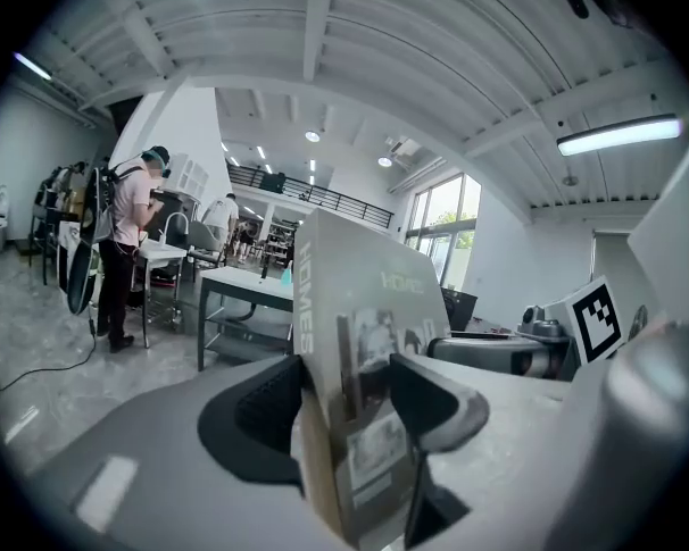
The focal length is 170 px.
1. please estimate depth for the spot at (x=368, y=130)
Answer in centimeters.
Its depth is about 499.6 centimeters.
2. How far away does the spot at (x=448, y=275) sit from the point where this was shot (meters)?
Depth: 4.168 meters.
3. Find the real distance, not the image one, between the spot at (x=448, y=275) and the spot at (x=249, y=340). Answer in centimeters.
Roughly 462.5 centimeters in a straight line.
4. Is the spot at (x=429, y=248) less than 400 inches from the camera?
Yes.
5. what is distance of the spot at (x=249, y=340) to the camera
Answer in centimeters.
Around 134.9 centimeters.
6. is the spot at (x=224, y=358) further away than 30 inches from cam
Yes.
